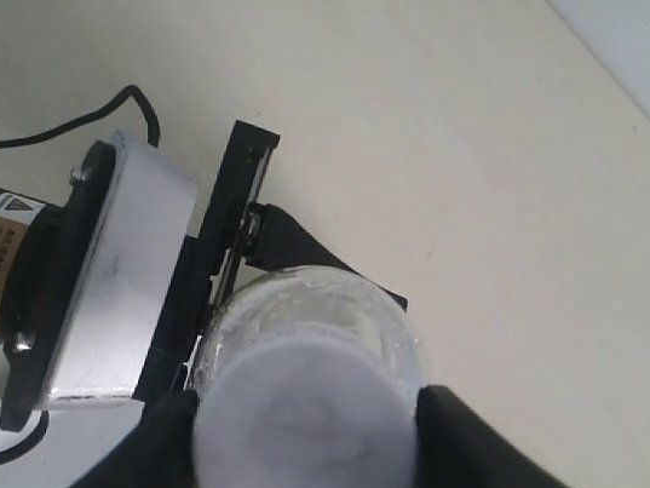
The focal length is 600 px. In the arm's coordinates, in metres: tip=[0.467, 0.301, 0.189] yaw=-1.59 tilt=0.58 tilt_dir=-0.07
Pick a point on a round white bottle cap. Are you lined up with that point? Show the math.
Round white bottle cap: pixel (303, 465)
Spot straight below the gripper: (308, 432)
Error right in the picture ≈ -0.002 m
Error up in the picture ≈ -0.005 m
Picture right, in the arm's axes = (cos(yaw), sin(yaw)) = (cos(-1.59), sin(-1.59)) = (-0.019, -1.000)
Picture up, in the arm's axes = (-sin(yaw), cos(yaw)) = (1.000, -0.019)
Move = error right × picture right + error up × picture up = -0.002 × (-0.019, -1.000) + (-0.005) × (1.000, -0.019) = (-0.005, 0.002) m
New position = tip + move = (0.467, 0.301) + (-0.005, 0.002) = (0.462, 0.303) m
Distance to move = √((-0.005)² + 0.002²) = 0.005 m
Lined up (within 0.02 m)? 0.005 < 0.02, so yes
